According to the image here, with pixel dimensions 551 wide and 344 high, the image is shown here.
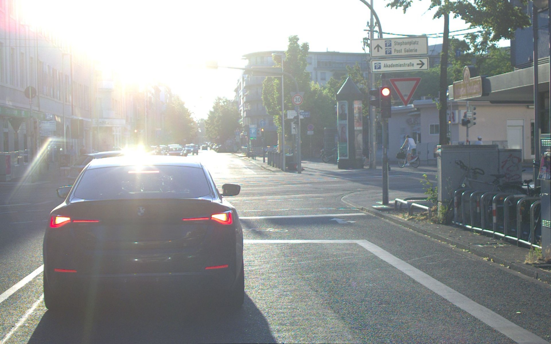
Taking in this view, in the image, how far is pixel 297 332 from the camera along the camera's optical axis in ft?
26.9

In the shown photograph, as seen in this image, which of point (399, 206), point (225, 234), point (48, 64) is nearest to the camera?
point (225, 234)

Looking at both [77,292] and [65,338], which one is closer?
[65,338]

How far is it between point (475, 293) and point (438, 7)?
33.3 feet

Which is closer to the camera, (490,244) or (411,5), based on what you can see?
(490,244)

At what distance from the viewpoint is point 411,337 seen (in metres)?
7.93

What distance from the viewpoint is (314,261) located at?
1336 cm

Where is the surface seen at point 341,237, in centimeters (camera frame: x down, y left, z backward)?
(118, -117, -1700)

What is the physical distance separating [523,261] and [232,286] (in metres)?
5.68

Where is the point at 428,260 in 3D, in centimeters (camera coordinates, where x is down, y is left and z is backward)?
(126, -213, -1356)

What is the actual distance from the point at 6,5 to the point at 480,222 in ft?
123

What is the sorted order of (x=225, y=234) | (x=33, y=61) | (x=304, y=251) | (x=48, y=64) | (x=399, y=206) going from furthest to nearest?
(x=48, y=64) > (x=33, y=61) > (x=399, y=206) > (x=304, y=251) > (x=225, y=234)

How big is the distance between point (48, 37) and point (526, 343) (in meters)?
57.2

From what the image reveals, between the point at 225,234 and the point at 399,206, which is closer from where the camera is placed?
the point at 225,234

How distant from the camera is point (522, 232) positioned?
52.5ft

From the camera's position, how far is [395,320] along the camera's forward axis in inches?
346

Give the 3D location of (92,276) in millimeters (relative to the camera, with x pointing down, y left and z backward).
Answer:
(907, 1533, -8321)

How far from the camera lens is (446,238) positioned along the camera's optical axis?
16.7m

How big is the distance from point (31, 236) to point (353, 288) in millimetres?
8713

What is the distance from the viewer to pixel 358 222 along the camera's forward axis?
2037 cm

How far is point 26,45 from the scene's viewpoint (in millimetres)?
54267

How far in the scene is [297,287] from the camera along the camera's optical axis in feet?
35.4

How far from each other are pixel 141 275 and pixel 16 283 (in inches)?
143
